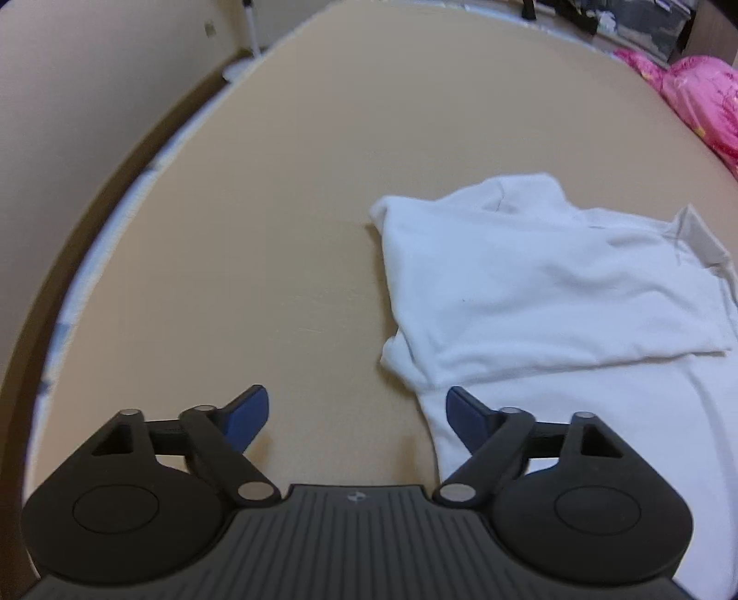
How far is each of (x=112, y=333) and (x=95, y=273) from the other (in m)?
0.09

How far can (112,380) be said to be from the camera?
0.22 metres

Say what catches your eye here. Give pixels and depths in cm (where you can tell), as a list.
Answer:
- wall (92,93)
- tan mattress (286,194): 30.9 cm
- white garment (544,286): 22.1 cm

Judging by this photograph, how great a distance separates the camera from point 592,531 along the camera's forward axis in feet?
0.14

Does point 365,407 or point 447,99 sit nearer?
point 365,407

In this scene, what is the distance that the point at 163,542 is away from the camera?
42mm

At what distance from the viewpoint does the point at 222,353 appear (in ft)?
0.77

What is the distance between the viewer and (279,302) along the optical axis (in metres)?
0.25

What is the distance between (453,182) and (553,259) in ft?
0.45

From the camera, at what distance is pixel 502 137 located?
0.36 metres

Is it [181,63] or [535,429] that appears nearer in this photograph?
[535,429]

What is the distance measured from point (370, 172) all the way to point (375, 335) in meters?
0.18

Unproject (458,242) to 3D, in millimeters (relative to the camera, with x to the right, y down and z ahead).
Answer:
(74, -56, 249)

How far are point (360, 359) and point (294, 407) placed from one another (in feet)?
0.18

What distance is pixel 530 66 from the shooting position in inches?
20.55

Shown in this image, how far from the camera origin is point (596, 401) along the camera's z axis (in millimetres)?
188

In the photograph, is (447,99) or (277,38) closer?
(447,99)

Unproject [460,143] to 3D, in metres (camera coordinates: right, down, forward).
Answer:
(0.115, -0.200, 0.350)
